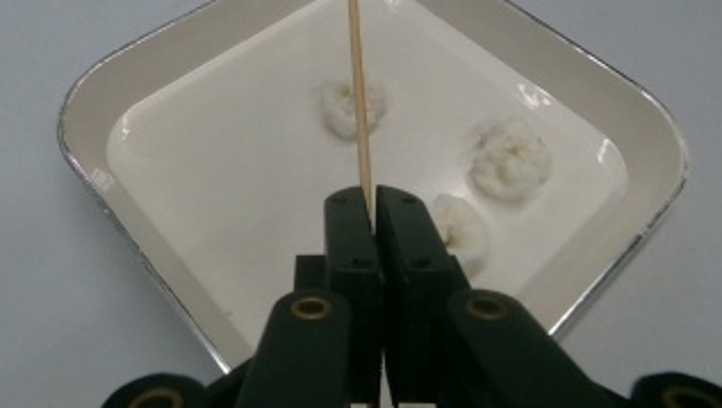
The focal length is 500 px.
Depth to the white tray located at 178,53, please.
169mm.
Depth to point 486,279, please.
146mm.
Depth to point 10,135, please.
159mm.
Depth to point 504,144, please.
159mm.
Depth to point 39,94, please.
168mm.
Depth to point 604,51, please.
201mm.
